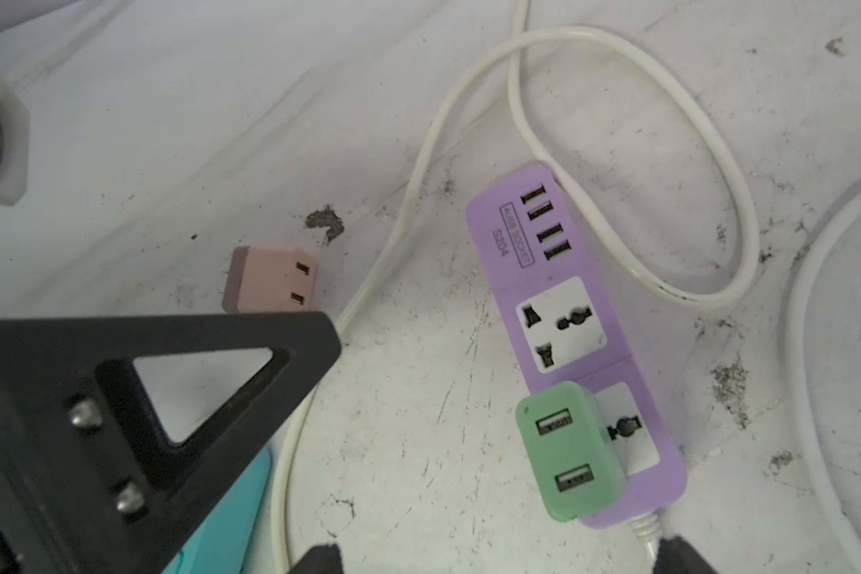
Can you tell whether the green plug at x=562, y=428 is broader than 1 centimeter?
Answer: Yes
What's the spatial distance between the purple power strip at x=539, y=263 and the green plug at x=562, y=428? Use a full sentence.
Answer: The straight-line distance between the purple power strip at x=539, y=263 and the green plug at x=562, y=428 is 8.7 centimeters.
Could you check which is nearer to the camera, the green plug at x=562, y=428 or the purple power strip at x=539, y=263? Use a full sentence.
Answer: Between the green plug at x=562, y=428 and the purple power strip at x=539, y=263, the lens is nearest to the green plug.
